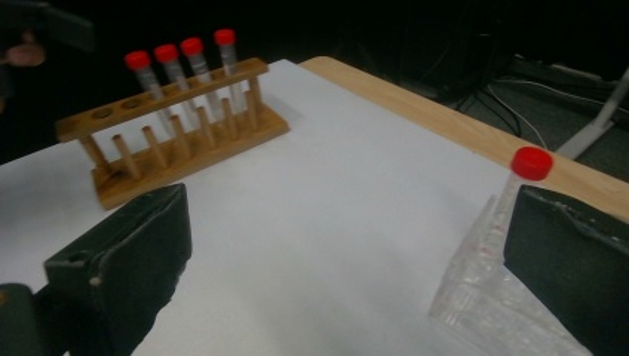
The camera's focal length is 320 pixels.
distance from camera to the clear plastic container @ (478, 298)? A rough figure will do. 22 cm
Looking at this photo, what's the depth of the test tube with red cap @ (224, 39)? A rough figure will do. 37 cm
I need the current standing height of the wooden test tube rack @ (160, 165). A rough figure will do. 8 cm
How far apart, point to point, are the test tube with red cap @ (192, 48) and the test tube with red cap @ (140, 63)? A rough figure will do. 6 cm
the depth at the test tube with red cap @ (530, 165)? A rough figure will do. 19 cm
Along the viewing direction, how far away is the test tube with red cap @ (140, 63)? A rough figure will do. 33 cm
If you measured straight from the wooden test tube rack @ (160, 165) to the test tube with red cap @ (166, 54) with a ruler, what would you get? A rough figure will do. 12 cm
